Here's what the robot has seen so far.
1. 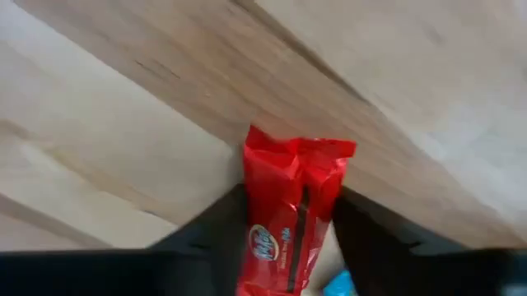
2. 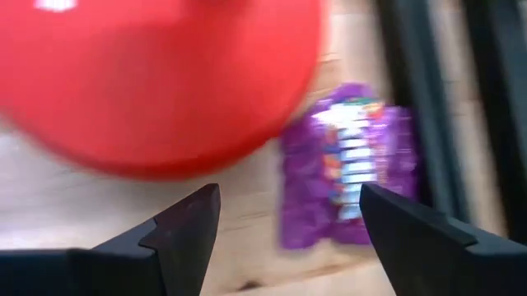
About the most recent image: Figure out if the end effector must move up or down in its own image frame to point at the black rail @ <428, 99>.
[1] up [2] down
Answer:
1
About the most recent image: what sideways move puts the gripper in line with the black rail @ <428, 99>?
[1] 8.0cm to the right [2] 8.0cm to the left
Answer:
1
